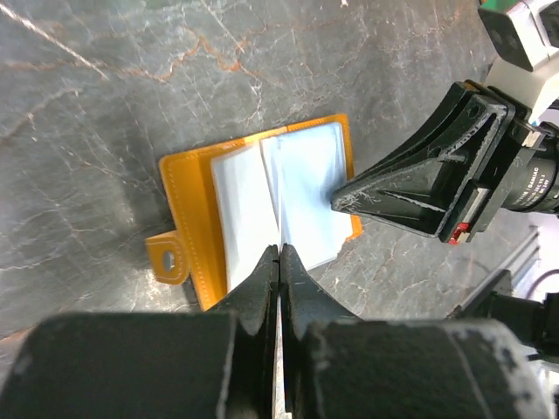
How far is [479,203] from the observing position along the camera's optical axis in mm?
227

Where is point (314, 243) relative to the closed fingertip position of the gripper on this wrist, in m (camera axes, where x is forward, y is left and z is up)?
(0.109, -0.025, -0.006)

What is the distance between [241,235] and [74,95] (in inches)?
4.51

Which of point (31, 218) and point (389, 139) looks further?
point (389, 139)

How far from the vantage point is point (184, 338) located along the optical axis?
0.032 metres

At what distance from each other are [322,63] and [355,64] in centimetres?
4.3

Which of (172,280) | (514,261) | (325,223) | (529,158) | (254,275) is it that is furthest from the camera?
(514,261)

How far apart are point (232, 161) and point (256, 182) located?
2.2 centimetres

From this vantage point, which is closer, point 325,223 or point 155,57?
point 155,57

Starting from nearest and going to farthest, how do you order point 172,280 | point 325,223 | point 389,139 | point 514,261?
point 172,280, point 325,223, point 389,139, point 514,261

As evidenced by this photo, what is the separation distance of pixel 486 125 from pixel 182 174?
184mm

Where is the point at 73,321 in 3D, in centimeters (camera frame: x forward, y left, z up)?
(3.3, 2.1, -1.1)

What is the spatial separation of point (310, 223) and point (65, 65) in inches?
6.80

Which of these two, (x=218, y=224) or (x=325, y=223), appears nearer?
(x=218, y=224)

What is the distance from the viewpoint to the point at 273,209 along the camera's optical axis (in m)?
0.233

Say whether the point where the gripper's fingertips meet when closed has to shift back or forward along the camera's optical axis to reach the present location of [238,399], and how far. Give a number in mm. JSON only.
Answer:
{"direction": "back", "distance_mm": 107}

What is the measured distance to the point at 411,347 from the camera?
0.032 meters

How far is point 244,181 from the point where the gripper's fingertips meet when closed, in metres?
0.080

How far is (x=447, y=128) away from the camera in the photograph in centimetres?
22.6

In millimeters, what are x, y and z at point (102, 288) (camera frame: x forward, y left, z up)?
(171, 92, -39)

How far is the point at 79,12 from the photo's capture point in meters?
0.161

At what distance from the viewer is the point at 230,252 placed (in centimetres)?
20.9

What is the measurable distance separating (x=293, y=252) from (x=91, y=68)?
0.133 meters

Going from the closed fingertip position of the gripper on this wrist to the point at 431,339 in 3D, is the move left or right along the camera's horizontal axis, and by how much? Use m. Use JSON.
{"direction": "right", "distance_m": 0.016}

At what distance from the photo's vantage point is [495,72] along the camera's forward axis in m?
0.226

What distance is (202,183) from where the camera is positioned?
0.198m

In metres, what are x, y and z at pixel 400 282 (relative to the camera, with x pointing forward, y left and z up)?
(0.354, -0.120, -0.074)
